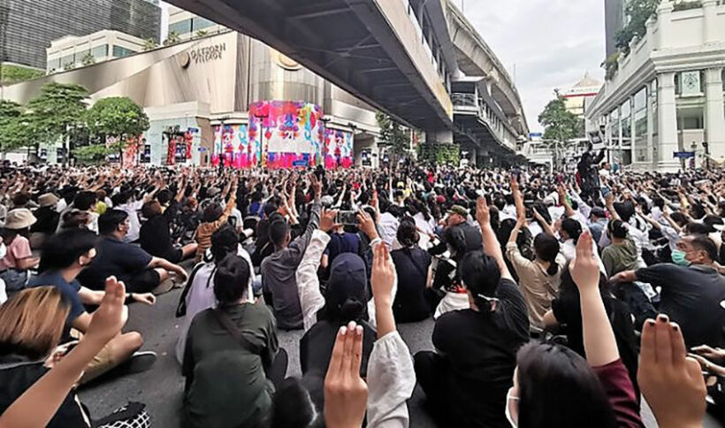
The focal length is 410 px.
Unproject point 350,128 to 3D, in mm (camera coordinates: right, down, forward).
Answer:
(-1394, -9967, 47531)

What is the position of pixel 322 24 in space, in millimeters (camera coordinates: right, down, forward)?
(-1002, -4723, 10133)

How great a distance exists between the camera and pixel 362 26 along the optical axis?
9.93 meters

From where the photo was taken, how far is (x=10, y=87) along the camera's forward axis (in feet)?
204

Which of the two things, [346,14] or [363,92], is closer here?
[346,14]

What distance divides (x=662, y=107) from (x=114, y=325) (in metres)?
37.5

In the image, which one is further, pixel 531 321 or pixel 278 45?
pixel 278 45

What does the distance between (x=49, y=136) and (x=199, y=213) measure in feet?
113

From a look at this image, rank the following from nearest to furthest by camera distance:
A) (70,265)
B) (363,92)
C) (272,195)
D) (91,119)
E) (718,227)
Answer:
(70,265) < (718,227) < (272,195) < (363,92) < (91,119)

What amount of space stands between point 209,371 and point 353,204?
5202 millimetres

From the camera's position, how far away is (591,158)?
10109 mm

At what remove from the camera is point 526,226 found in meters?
5.13

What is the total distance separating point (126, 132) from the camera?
37.7 metres

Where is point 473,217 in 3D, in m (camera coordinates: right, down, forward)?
(1.73, 0.06, 6.35)

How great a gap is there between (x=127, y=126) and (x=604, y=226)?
134ft

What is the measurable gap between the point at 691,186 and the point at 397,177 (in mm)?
9241

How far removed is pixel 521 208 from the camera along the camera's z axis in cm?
442

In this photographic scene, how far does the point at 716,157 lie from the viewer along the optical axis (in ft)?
95.4

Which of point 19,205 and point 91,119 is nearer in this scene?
point 19,205

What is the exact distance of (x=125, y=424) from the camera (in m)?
2.03

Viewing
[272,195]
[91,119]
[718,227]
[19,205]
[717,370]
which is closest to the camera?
[717,370]

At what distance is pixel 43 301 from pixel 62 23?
94.4 metres

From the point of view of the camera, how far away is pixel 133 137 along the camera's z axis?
39.5m
